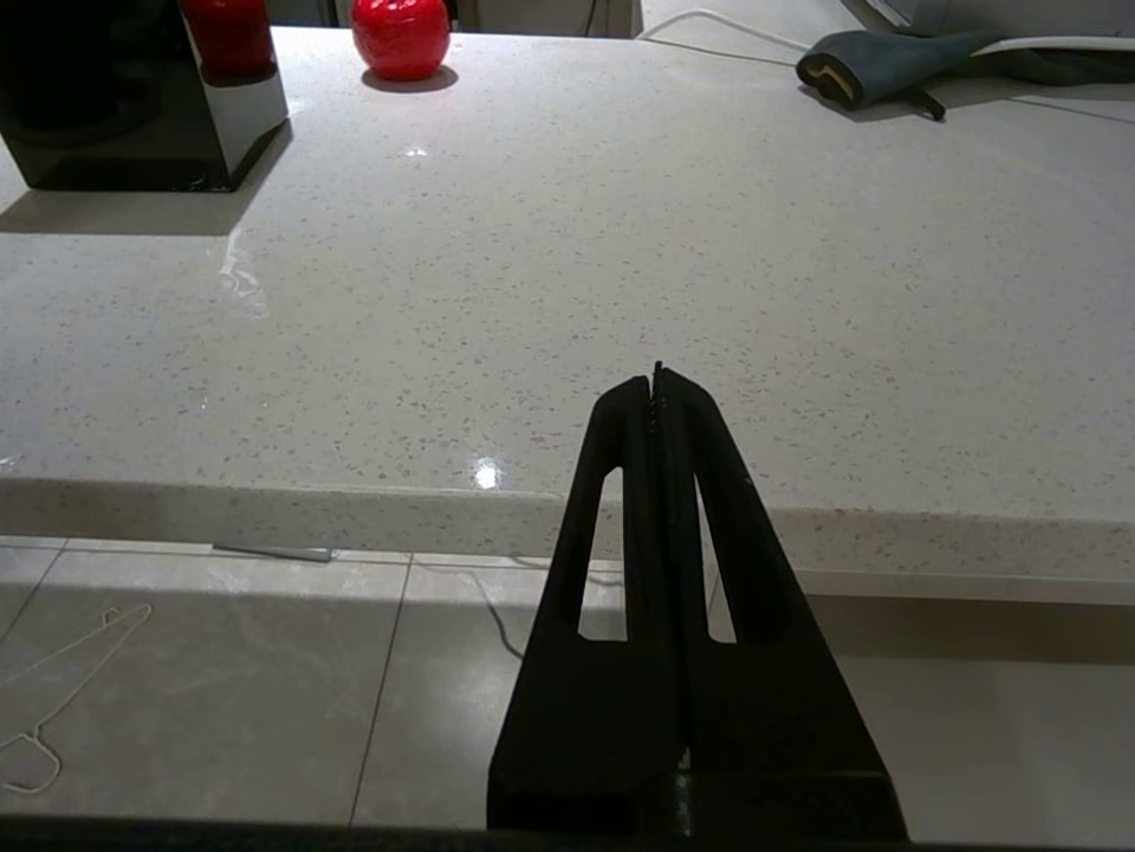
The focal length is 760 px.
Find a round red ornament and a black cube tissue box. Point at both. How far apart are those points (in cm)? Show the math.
Round red ornament: at (401, 33), depth ≈ 59.1 cm
Black cube tissue box: at (115, 96), depth ≈ 43.8 cm
Gap in the image plane ≈ 17.2 cm
Depth gap = 59.1 - 43.8 = 15.3 cm
Distance = sqrt(gap in the image plane^2 + depth gap^2) = sqrt(17.2^2 + 15.3^2) = 23.0 cm
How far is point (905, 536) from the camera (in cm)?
31.4
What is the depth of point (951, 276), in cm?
43.4
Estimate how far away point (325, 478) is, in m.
0.30
